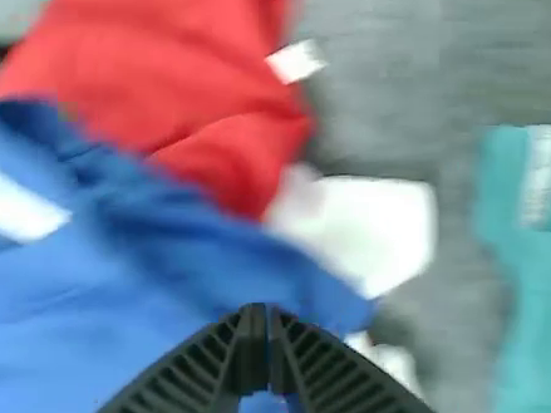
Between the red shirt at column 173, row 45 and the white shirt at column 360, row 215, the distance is 0.107 m.
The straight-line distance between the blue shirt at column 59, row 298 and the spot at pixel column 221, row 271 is 0.050 m.
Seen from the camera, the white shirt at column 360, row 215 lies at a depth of 0.228 m.
